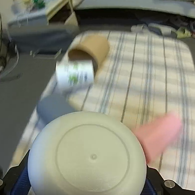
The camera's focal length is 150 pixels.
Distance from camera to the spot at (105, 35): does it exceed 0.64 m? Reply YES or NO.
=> NO
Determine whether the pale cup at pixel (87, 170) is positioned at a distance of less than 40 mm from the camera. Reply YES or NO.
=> NO
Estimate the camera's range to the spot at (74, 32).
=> Approximately 72.9 cm
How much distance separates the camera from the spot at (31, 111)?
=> Approximately 60.7 cm
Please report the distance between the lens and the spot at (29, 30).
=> Approximately 77.1 cm
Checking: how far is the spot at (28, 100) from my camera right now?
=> Approximately 64.2 cm
